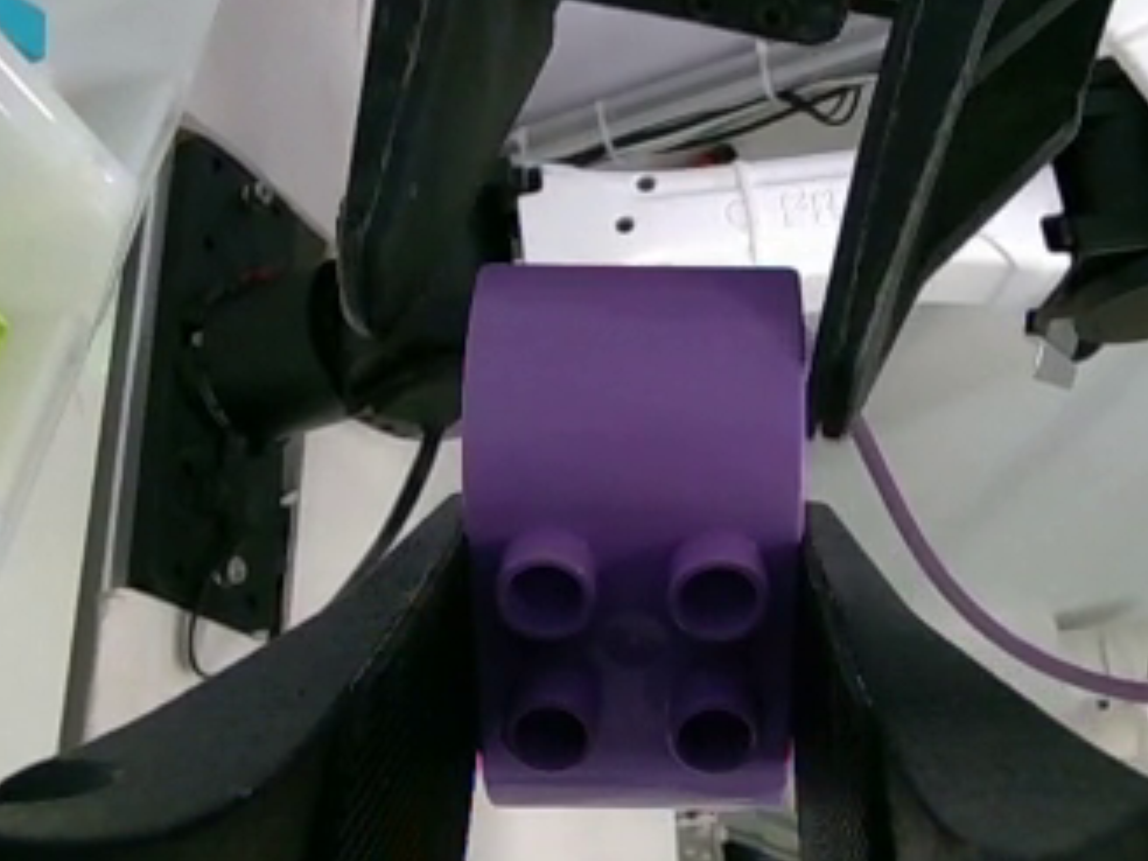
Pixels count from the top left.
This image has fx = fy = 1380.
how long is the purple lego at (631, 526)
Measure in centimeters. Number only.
5.2
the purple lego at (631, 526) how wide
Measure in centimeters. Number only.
3.0
